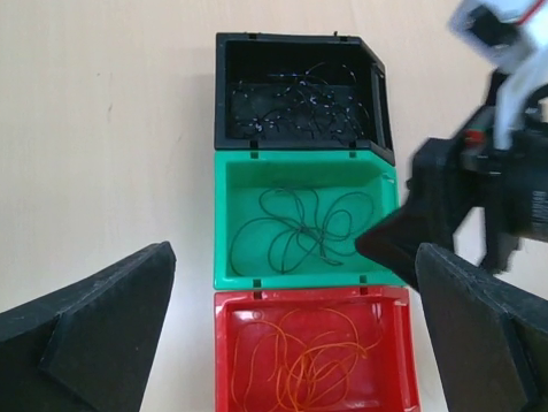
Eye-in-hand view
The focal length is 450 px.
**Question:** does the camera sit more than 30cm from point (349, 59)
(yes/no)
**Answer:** yes

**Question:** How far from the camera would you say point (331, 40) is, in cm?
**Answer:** 44.5cm

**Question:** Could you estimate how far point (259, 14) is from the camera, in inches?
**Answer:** 20.8in

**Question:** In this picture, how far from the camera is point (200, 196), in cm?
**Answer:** 46.8cm

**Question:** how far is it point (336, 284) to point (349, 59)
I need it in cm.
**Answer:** 24.2cm

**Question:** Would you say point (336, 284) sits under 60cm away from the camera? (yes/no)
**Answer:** yes

